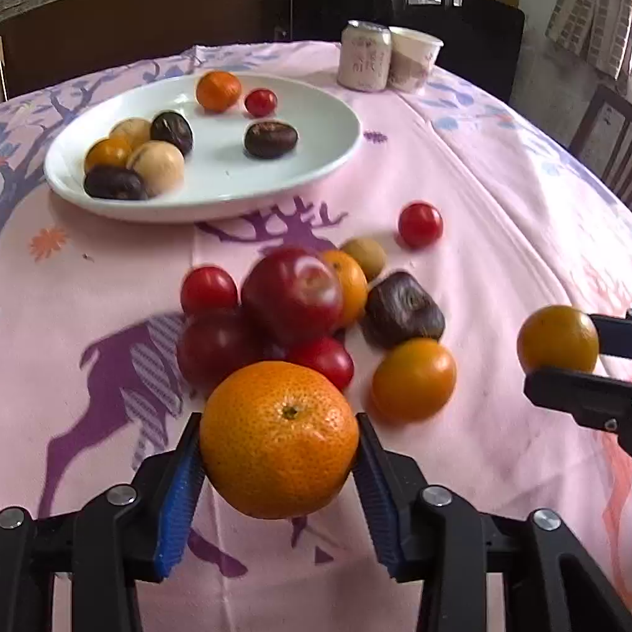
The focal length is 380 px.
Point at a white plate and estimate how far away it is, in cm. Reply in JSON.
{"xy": [226, 182], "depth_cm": 25.5}
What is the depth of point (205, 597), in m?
0.120
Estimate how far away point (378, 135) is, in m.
0.330
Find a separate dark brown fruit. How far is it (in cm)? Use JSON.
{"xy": [401, 311], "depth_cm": 17.9}
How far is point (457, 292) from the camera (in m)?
0.216
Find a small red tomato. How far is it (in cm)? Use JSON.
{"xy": [419, 224], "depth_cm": 22.2}
